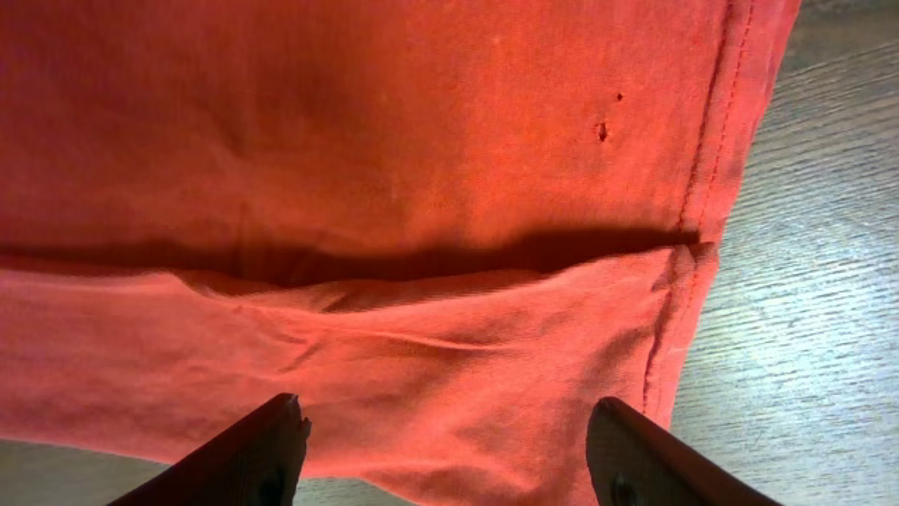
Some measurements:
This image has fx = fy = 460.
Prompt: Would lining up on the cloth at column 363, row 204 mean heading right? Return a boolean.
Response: False

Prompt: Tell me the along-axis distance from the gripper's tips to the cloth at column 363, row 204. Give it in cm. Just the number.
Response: 8.3

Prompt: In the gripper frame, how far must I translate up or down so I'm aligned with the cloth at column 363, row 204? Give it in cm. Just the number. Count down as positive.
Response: -1.9

